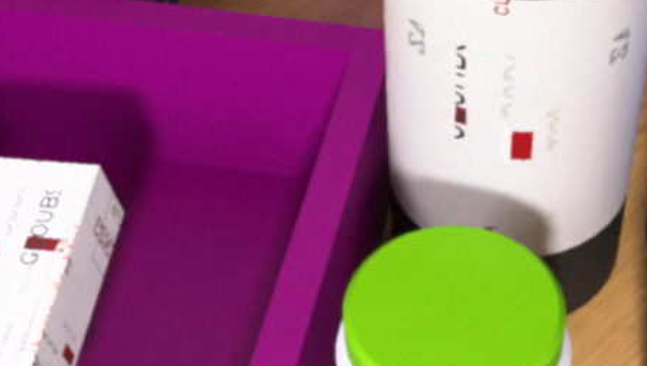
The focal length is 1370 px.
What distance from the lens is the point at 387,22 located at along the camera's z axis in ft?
1.44

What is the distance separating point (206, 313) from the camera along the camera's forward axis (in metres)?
0.51

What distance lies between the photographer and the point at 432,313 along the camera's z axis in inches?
15.04

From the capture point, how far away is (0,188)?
0.43 m

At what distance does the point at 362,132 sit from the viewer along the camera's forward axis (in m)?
0.47

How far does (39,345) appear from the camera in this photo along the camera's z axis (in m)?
0.40

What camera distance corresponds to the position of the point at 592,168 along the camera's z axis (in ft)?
1.46

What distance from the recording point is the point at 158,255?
0.53 m

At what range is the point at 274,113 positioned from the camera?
52.8 centimetres

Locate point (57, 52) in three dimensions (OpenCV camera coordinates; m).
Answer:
(-0.101, -0.050, 0.532)
